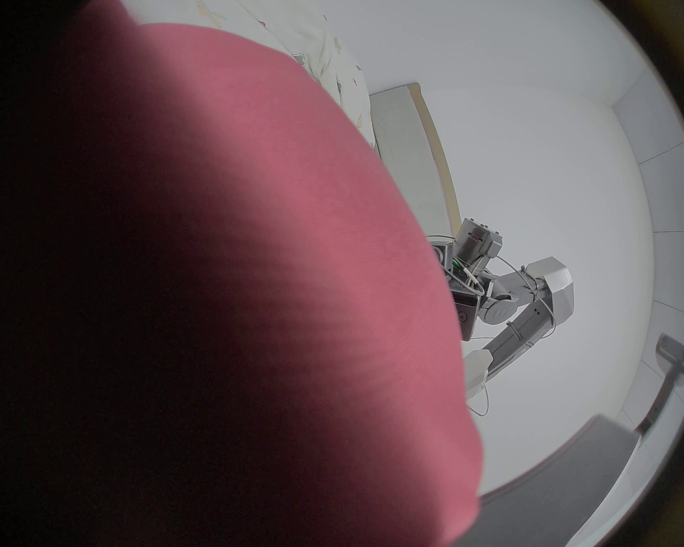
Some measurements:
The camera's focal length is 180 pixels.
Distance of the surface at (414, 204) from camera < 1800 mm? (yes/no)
yes
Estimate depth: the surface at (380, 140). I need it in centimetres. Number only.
96.2
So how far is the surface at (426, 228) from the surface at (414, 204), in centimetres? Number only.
15.1
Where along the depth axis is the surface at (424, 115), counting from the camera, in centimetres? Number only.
85.3
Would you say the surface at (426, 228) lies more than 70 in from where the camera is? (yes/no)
no
